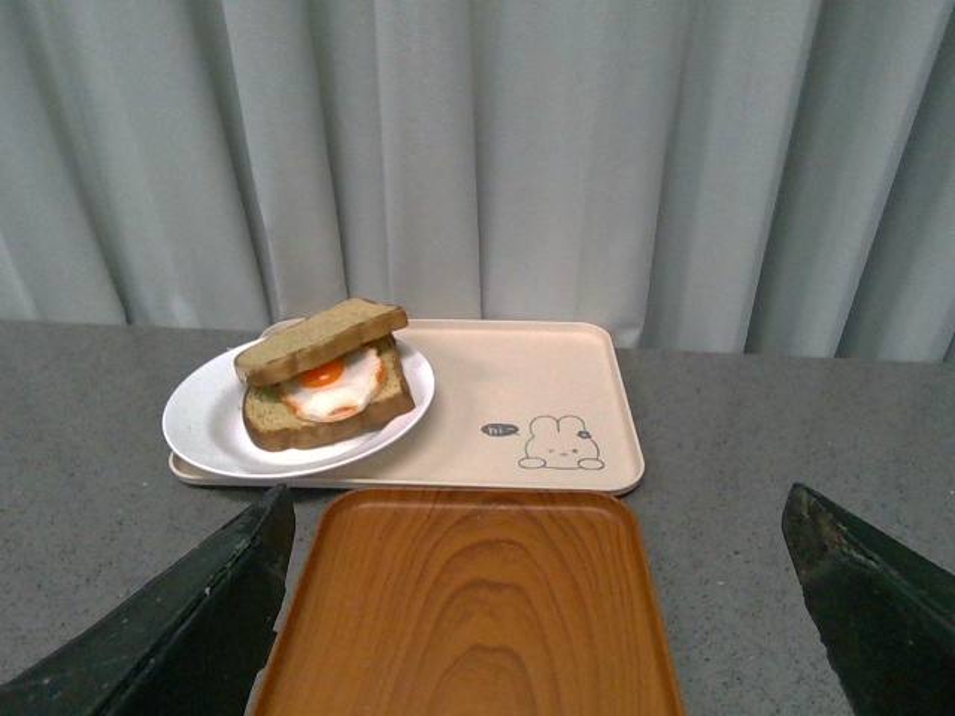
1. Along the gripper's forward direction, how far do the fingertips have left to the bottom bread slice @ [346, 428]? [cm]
31.8 centimeters
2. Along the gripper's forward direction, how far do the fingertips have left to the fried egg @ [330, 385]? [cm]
34.9 centimeters
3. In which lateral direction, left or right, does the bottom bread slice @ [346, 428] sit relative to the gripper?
Left
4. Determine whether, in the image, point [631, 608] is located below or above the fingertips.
Below
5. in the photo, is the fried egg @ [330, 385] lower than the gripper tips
No
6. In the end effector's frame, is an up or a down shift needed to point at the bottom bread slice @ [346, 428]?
Down
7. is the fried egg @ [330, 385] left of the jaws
Yes
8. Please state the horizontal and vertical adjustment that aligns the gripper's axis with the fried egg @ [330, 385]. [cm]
Left 13.4 centimeters / down 19.6 centimeters
